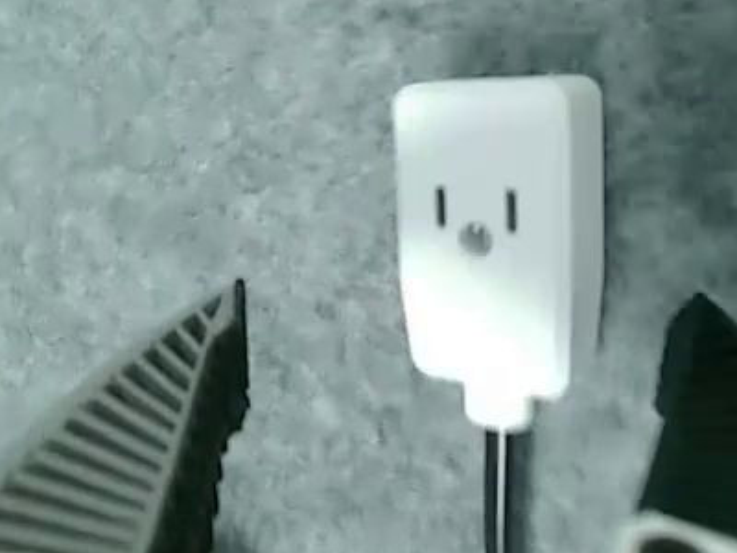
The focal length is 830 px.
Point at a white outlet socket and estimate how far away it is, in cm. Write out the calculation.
Pixel: (496, 225)
Endpoints: (495, 79), (511, 430)
Span in pixels = sqrt((511 - 495)^2 + (430 - 79)^2) = 351 px
Actual span ≈ 6.0 cm
Distance from the camera = focal length * actual span / span in pixels = 830 * 6.0 / 351 = 14.2 cm
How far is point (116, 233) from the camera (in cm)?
21.7
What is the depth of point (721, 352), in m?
0.108
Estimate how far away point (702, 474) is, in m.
0.089
